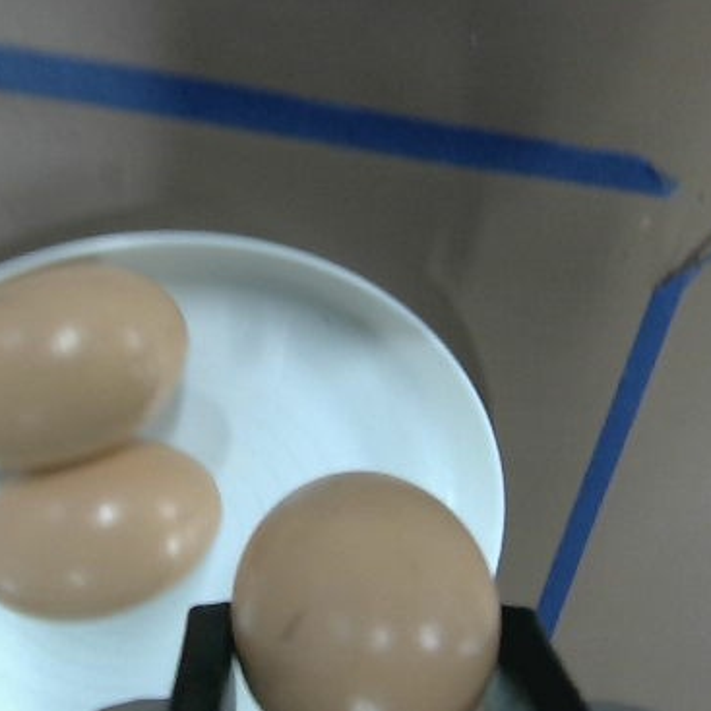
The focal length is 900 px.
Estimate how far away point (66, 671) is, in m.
0.252
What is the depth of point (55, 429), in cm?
18.6
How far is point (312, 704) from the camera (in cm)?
11.7
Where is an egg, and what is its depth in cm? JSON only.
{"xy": [365, 618], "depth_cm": 11.6}
